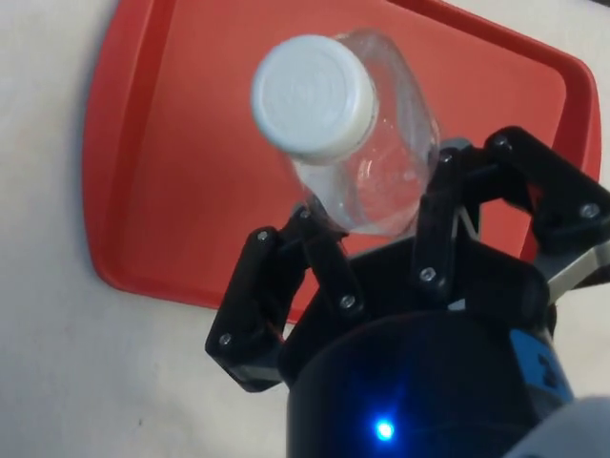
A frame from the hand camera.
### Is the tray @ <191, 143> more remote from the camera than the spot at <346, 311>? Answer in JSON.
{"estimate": true}

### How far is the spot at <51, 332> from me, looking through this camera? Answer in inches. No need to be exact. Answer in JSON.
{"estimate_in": 16}

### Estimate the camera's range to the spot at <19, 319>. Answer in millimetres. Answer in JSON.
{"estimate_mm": 395}

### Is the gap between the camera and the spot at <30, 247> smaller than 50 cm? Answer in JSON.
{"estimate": true}

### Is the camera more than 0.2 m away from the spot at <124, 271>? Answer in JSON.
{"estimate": true}

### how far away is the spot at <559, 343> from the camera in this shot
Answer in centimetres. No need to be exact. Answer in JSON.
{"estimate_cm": 53}

